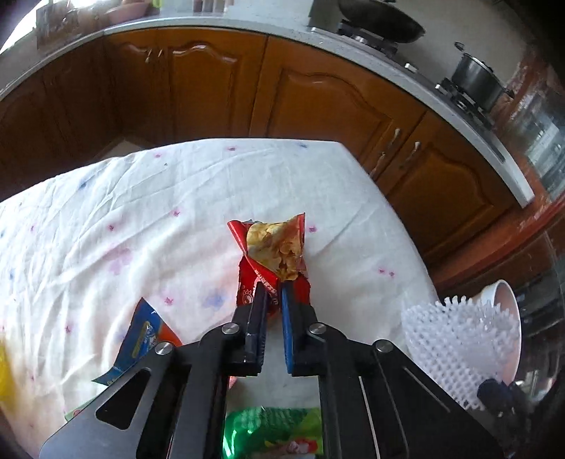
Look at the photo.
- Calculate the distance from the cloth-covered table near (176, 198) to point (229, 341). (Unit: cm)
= 14.7
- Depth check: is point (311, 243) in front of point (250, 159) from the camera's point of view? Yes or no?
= yes
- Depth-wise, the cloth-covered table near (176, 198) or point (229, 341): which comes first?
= point (229, 341)
